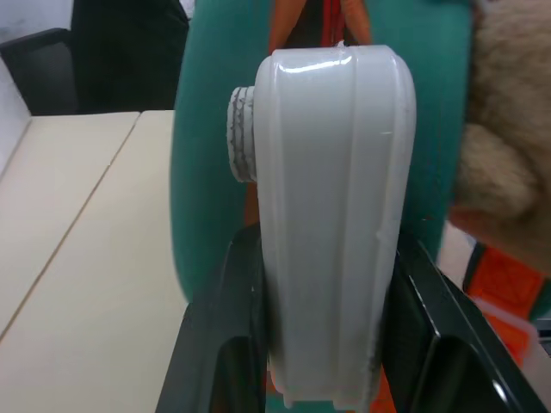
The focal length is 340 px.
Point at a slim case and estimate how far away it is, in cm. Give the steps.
Position in the image: (331, 215)
Edge pixels: (261, 229), (399, 229)
Size in pixels = 399 - 261 = 138 px
Physical size: about 2.6 cm
Distance = focal length * physical size / size in pixels = 340 * 2.6 / 138 = 6.4 cm
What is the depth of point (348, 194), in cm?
6.2
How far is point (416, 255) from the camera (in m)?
0.07
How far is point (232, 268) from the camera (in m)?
0.07
